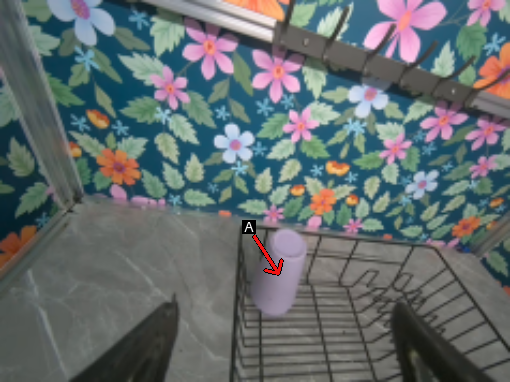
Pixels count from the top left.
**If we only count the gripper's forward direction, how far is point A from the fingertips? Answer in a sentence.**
The forward distance from the fingertips along the tool axis to point A is 18.3 cm.

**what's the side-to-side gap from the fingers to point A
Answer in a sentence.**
Compared with the fingertips, point A sits off to the side by 0.6 cm left.

